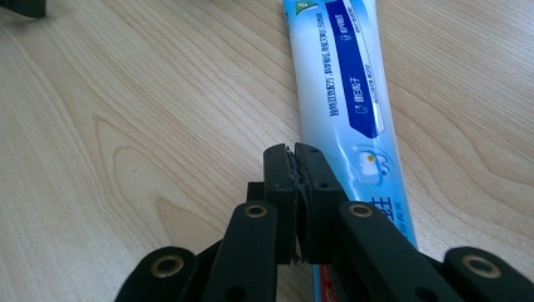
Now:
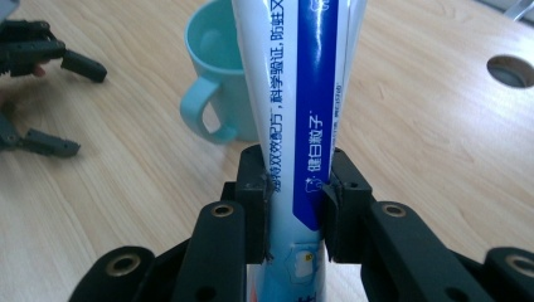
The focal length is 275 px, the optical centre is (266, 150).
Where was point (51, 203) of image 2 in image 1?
[16, 64]
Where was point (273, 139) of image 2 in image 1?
moved
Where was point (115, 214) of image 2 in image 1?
[91, 68]
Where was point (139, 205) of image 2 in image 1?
[120, 57]
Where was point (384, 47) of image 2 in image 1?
out of view
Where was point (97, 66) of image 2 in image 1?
out of view
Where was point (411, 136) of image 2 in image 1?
out of view
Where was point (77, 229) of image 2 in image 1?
[46, 87]
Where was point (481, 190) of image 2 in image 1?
out of view
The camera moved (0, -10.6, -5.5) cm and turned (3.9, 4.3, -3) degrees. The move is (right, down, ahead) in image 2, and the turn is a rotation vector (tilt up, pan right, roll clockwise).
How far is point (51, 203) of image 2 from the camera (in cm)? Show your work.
Same point in image 1: (16, 64)
Lens distortion: small
With the camera's turn undone = (16, 64) rotated by (-3.9, -4.3, 3) degrees = (-14, 65)
Parallax in y = 65 - 203 = -138 px
Pixels from centre = 65 - 150 = -85 px
Depth = (focal length * move down - pixels from centre * move ahead) / parallax = (275 * (-10.6) - (-85) * (-5.5)) / (-138) = (-2915 - 467.5) / (-138) = -3382.5 / (-138) = 24.5 cm
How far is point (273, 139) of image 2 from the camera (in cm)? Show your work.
Same point in image 1: it moved, so can't triangulate
Depth ~ 7.7 cm
